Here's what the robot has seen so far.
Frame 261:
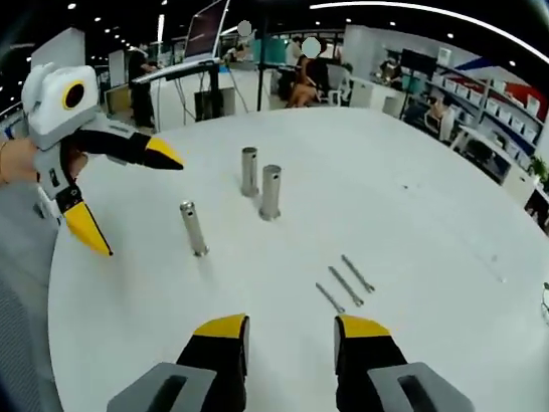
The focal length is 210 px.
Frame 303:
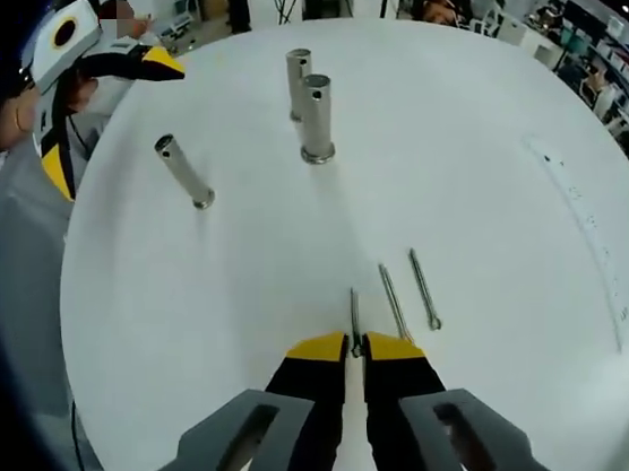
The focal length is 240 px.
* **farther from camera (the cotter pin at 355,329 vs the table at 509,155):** The table
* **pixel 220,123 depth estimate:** 208 mm
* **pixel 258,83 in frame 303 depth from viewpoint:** 237 mm
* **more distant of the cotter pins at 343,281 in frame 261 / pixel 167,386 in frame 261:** The cotter pins at 343,281 in frame 261
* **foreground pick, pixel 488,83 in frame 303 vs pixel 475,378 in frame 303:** Pixel 475,378 in frame 303
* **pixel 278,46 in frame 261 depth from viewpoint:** 1415 mm
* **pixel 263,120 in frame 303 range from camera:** 203 mm
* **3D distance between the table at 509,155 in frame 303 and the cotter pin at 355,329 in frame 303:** 222 mm
